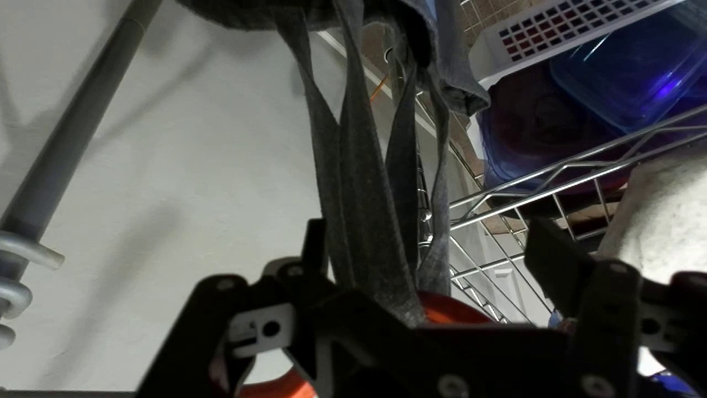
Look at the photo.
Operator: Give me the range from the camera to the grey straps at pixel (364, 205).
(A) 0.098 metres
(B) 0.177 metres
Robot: B
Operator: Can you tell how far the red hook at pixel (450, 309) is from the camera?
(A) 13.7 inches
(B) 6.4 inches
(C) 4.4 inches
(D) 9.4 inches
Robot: B
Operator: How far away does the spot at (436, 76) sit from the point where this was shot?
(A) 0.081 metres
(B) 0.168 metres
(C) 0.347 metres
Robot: C
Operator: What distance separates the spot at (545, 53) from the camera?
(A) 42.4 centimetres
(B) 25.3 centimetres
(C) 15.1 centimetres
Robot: A
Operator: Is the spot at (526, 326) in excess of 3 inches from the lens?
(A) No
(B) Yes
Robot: B
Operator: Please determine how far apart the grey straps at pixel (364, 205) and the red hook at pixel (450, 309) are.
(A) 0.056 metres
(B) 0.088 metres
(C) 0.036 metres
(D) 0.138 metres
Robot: A
